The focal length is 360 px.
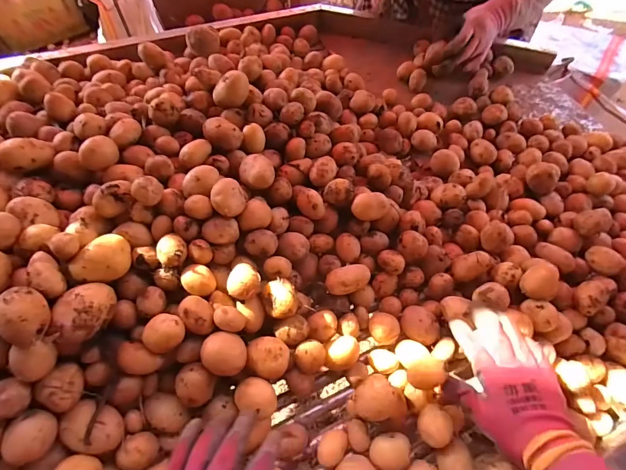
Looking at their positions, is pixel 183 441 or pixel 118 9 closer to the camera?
pixel 183 441

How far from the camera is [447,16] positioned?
0.843 metres

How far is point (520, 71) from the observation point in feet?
2.721

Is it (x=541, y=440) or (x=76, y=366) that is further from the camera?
(x=76, y=366)

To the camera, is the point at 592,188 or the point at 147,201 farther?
the point at 592,188

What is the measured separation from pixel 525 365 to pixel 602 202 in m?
0.391

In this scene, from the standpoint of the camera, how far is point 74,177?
477mm

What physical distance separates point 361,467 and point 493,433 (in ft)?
0.484

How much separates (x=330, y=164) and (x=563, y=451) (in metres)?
0.433

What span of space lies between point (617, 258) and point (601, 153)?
266mm

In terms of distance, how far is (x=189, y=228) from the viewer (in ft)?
1.468

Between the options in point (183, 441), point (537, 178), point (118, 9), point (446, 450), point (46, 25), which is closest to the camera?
point (183, 441)

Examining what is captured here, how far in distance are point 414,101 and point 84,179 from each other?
1.979ft

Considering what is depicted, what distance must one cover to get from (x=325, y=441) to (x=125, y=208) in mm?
373

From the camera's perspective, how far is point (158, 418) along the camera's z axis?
1.359 ft

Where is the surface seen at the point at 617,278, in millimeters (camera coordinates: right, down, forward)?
(461, 66, 544)

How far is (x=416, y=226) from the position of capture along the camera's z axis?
1.772ft

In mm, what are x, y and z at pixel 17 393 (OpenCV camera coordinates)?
(-293, 157, 357)

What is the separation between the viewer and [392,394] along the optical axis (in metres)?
0.403

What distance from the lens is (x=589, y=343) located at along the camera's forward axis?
19.52 inches

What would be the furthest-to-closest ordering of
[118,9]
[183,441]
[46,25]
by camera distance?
[46,25]
[118,9]
[183,441]

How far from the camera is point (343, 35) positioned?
2.846 feet

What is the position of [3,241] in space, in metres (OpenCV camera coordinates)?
(-0.339, 0.007, 0.394)
